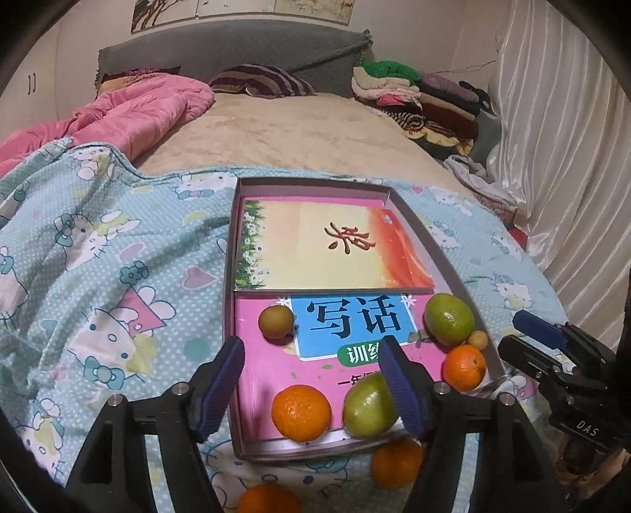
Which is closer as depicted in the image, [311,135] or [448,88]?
[311,135]

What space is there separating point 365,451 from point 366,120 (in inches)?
41.02

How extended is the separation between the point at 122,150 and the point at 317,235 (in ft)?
1.270

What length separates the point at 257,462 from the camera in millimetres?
117

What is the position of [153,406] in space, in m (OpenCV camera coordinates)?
(-0.053, 0.043, 0.059)

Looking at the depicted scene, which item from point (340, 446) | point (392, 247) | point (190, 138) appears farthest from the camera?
point (190, 138)

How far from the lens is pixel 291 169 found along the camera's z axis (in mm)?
391

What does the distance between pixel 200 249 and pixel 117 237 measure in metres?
0.121

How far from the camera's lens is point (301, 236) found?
0.841ft

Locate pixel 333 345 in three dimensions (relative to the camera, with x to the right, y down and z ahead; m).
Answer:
(0.016, 0.056, 0.190)

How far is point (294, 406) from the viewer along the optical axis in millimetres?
128

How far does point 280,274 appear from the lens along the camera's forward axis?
0.218m

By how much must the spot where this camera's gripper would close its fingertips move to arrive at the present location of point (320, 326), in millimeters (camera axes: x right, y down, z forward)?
(6, 8, 69)

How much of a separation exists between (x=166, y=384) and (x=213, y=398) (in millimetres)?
106

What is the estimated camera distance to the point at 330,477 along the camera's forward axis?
0.117m

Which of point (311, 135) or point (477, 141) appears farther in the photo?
point (477, 141)

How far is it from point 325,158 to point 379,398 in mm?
455

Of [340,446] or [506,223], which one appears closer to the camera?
[340,446]

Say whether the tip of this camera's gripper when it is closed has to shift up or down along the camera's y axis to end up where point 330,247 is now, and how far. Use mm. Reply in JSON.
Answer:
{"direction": "up", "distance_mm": 65}

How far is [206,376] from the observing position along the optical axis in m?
0.078

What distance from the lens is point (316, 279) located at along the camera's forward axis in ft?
0.725

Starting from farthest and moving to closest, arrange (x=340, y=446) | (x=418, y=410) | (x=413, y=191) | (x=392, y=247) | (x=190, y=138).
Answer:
(x=190, y=138), (x=413, y=191), (x=392, y=247), (x=340, y=446), (x=418, y=410)

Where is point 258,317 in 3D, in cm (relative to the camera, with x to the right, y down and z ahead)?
(-4.2, 3.2, 18.2)

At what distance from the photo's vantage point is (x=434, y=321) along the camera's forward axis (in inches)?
7.73

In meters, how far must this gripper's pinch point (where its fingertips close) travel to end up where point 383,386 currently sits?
0.056

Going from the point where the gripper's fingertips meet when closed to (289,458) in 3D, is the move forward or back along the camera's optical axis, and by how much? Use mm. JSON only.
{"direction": "back", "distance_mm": 26}

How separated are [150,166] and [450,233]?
55.8cm
